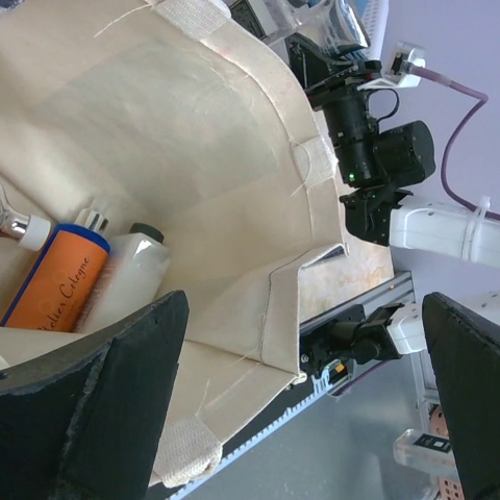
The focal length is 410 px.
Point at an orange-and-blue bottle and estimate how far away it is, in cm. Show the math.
Location: (58, 286)
Edge pixels: (36, 261), (89, 291)
Size in the image = sqrt((89 - 36)**2 + (291 - 261)**2) = 61 px
Physical size ~ 5.2 cm
Depth = focal length * physical size / size in the image = 410 * 5.2 / 61 = 35.0 cm
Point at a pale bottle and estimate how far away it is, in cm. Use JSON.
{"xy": [131, 267], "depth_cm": 39.9}
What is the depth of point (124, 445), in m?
0.100
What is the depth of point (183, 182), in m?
0.425
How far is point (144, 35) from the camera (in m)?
0.270
